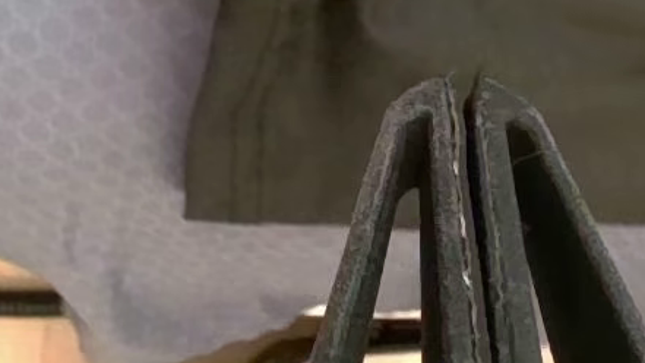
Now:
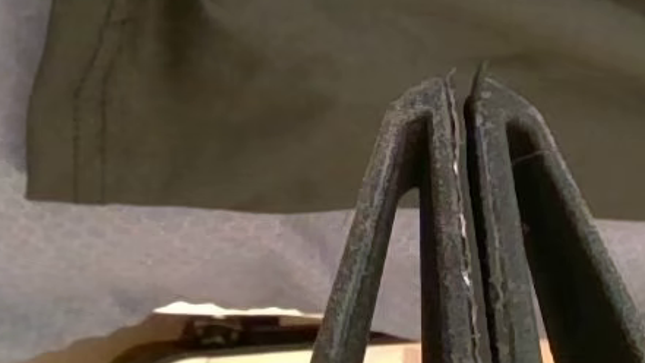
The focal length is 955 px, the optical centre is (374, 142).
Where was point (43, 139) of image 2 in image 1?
[201, 161]
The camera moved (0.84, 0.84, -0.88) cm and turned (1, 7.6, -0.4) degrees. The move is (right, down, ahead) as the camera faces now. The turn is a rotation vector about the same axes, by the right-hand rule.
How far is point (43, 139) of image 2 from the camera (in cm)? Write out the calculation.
Match in image 1: (201, 161)
Lens distortion: small
Without the rotation = (201, 161) rotated by (-1, -7.6, 0.4) degrees = (66, 177)
Disparity in y = 177 - 139 = 38 px
Pixels from centre = 177 - 142 = 35 px
Depth = (focal length * move down - pixels from centre * move ahead) / disparity = (955 * 0.84 - 35 * (-0.88)) / 38 = (802.2 - (-30.8)) / 38 = 833 / 38 = 21.9 cm
